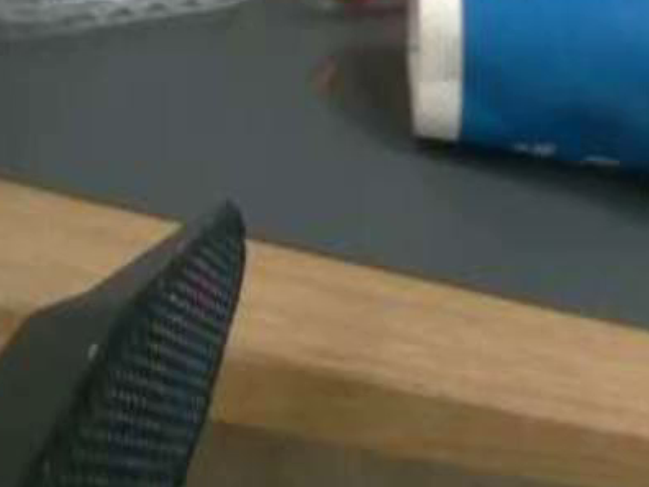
camera depth of the point at (182, 169): 24.5 centimeters
farther of the point at (277, 327) and the point at (68, 336): the point at (277, 327)
the point at (7, 76) camera range: 25.9 centimeters
the point at (407, 279) distance from lens: 23.1 centimeters
the point at (272, 261) depth (from camera): 22.8 centimeters
the point at (487, 395) z-depth: 21.0 centimeters
spatial distance the point at (407, 279) to the point at (487, 395): 3.6 centimeters
